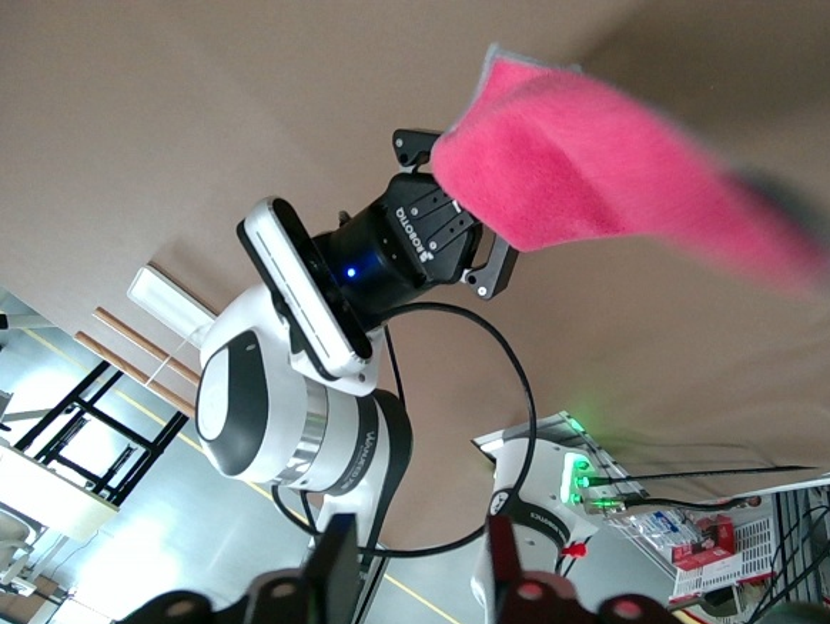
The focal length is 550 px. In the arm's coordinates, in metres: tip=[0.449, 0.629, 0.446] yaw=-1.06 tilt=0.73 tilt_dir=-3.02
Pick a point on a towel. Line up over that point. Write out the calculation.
Towel: pixel (556, 157)
Going straight down, the gripper lands at: (547, 222)
Offset right in the picture ≈ 0.000 m
Offset up in the picture ≈ 0.035 m
Picture right, in the arm's axes = (cos(yaw), sin(yaw)) = (cos(-1.06), sin(-1.06)) = (0.489, -0.872)
Picture up, in the arm's axes = (-sin(yaw), cos(yaw)) = (0.872, 0.489)
Move = offset right × picture right + offset up × picture up = 0.000 × (0.489, -0.872) + 0.035 × (0.872, 0.489) = (0.031, 0.017) m
Target = tip + move = (0.449, 0.629) + (0.031, 0.017) = (0.480, 0.646) m
Length of the move = √(0.031² + 0.017²) = 0.035 m
Lined up already (within 0.02 m)? 0.035 ≥ 0.02, so no
